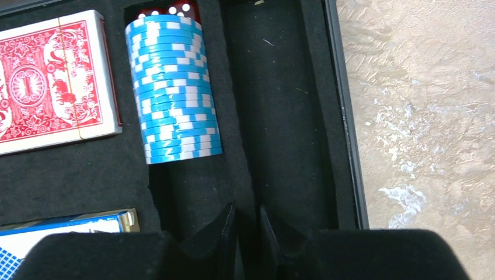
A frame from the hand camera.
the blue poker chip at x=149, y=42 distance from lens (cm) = 12
